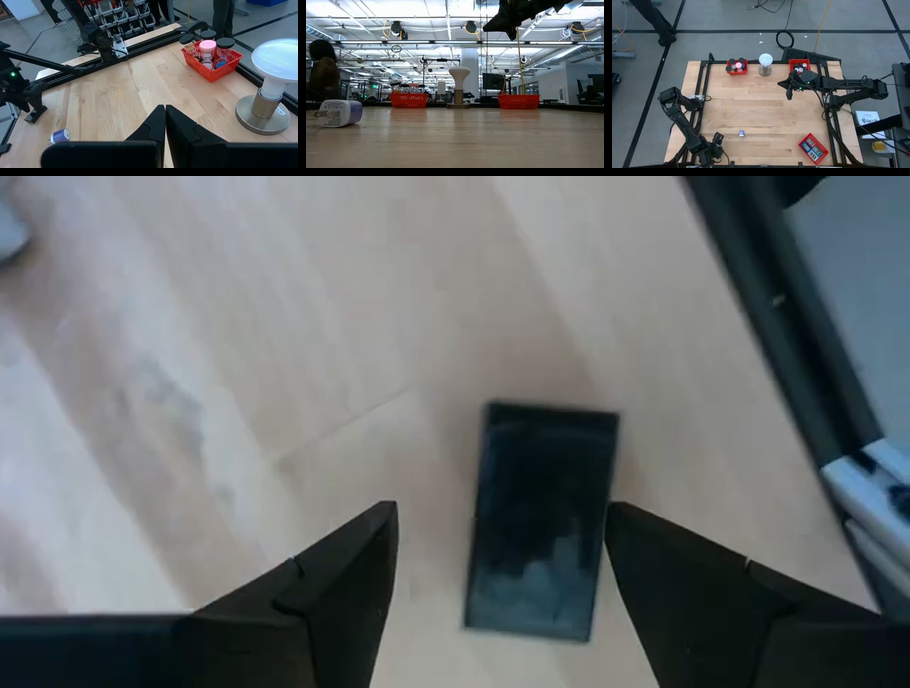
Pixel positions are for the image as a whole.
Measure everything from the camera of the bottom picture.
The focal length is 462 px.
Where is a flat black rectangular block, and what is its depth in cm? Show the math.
Location: (540, 517)
Opposite edges: (529, 634), (552, 409)
Size in the image = sqrt((552 - 529)**2 + (634 - 409)**2) = 226 px
Actual size ~ 5.9 cm
Depth = focal length * actual size / size in the image = 462 * 5.9 / 226 = 12.1 cm
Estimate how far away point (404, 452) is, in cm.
13.1
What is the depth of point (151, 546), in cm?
13.9
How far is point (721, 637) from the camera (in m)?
0.067
